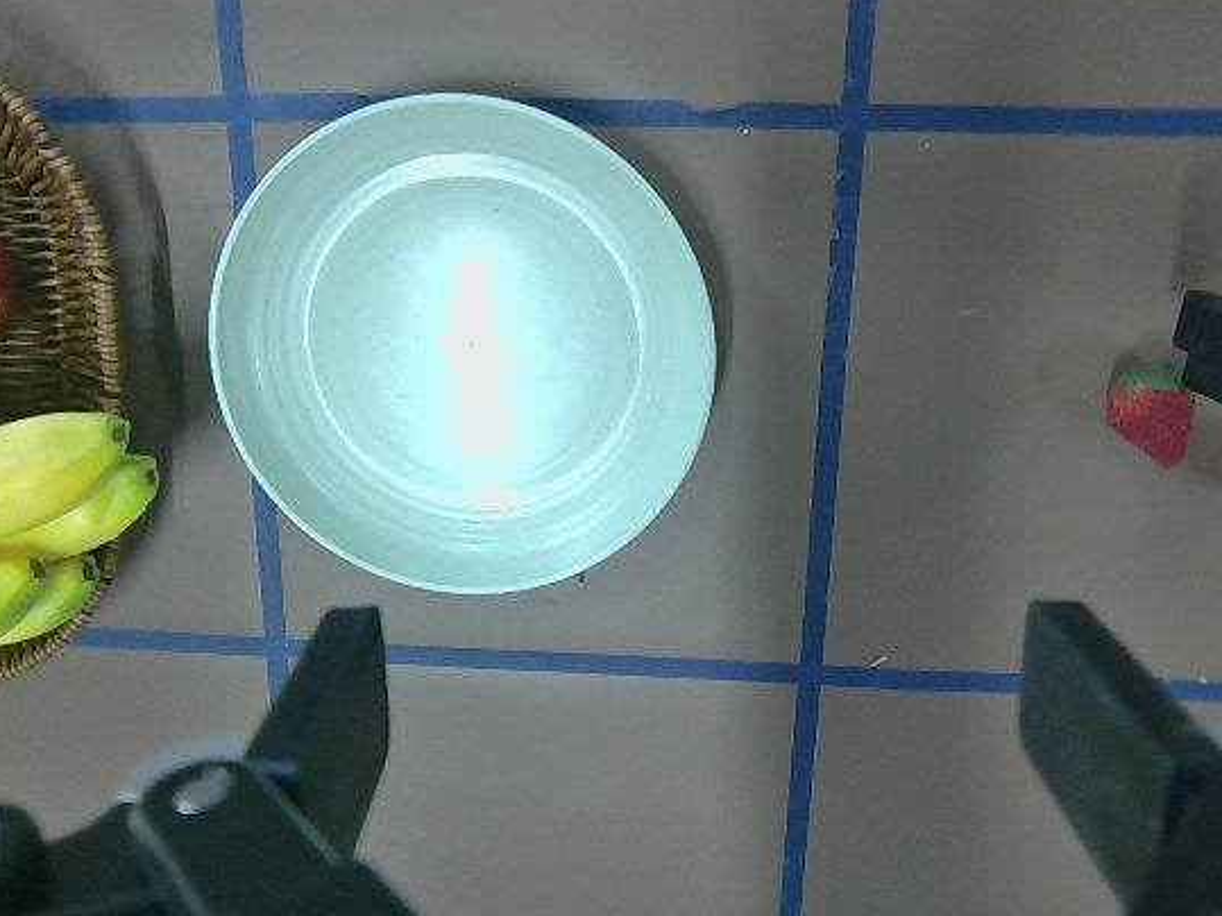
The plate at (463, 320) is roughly 8 in across.
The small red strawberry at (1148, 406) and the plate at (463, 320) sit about 10 in from each other.
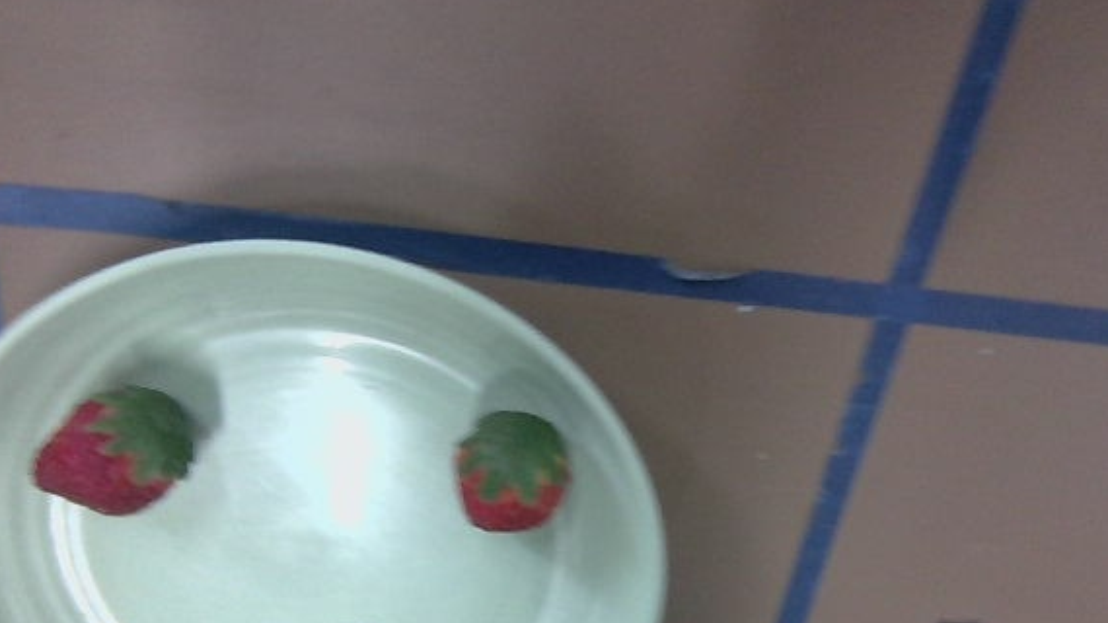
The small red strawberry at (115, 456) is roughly 1 in across.
